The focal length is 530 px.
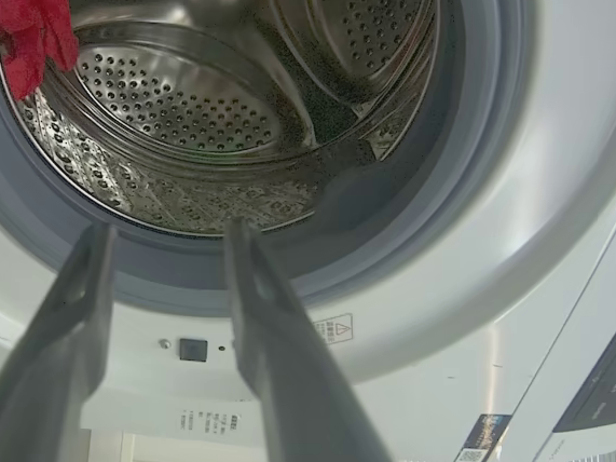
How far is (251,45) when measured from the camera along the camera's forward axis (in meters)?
0.668

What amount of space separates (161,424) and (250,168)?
41.3 centimetres

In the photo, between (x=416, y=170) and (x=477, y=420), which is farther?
(x=477, y=420)

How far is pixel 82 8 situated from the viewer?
610mm

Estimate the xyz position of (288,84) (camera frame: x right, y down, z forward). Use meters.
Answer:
(-0.026, -0.191, 0.706)

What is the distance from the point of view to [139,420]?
434 mm

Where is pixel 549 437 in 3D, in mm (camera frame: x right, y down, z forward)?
(186, 164, 478)

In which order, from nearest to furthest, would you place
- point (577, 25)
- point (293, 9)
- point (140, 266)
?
point (577, 25) < point (140, 266) < point (293, 9)

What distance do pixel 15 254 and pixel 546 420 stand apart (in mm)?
424

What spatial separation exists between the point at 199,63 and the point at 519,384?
19.60 inches

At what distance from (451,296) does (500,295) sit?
29mm

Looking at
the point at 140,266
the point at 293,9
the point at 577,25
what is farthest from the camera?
the point at 293,9

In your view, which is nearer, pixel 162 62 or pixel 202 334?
pixel 202 334

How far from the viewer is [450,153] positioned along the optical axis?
0.337 meters

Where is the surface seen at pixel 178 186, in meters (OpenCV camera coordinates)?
(-0.177, -0.060, 0.717)

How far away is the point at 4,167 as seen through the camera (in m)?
0.323

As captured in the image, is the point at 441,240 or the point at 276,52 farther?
the point at 276,52

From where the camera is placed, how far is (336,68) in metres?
0.692

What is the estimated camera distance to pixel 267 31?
2.159ft

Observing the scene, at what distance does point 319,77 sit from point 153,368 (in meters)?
0.438

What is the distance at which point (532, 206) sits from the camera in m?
0.361

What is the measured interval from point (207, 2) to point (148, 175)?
237 millimetres

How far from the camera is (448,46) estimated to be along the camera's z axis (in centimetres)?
30.9
